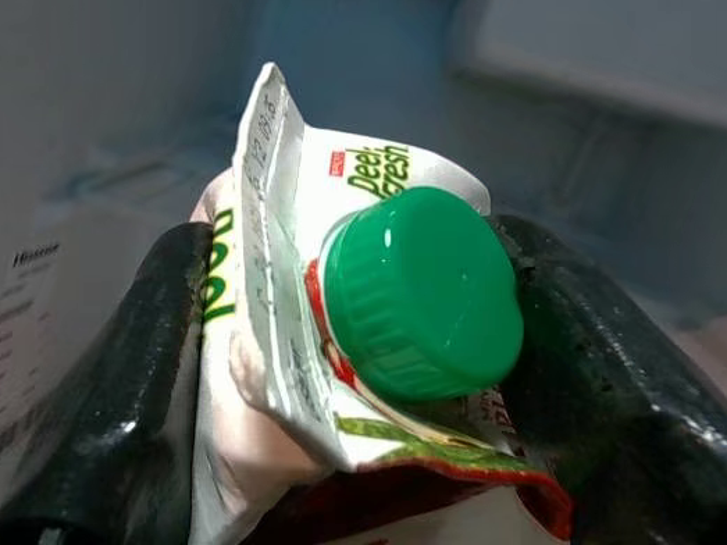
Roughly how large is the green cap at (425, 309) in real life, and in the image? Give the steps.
True size ≈ 2.6 cm
Opposite edges: (382, 201), (460, 395)
Size in pixels = √((460 - 382)² + (395 - 201)²) = 209 px
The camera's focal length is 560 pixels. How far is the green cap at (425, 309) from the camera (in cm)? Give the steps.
Depth = focal length × true size / size in pixels = 560 × 2.6 / 209 = 7.0 cm
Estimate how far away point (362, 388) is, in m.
0.070
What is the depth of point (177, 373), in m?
0.061
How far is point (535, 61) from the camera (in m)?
0.206
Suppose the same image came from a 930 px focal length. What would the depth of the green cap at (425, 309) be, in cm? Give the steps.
Depth = focal length × true size / size in pixels = 930 × 2.6 / 209 = 11.6 cm
